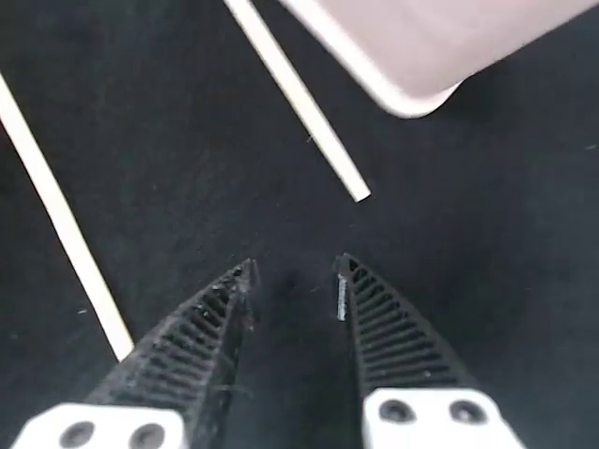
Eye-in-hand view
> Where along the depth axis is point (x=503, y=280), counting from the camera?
around 0.17 meters
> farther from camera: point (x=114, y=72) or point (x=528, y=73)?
point (x=528, y=73)
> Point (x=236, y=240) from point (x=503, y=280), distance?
around 0.11 meters
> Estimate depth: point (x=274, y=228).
around 0.15 meters
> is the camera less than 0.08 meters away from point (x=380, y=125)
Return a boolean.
false
